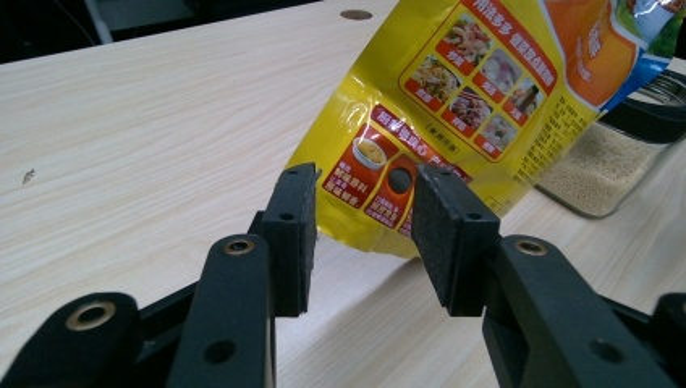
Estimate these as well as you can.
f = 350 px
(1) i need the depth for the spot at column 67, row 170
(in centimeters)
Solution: 25.1 cm
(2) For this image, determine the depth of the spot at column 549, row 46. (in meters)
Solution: 0.121 m
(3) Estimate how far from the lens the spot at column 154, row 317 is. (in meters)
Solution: 0.064 m
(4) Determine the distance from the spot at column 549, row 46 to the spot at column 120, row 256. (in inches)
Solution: 9.2 in
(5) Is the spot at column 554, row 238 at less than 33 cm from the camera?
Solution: yes
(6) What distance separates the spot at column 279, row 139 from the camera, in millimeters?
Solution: 290 mm
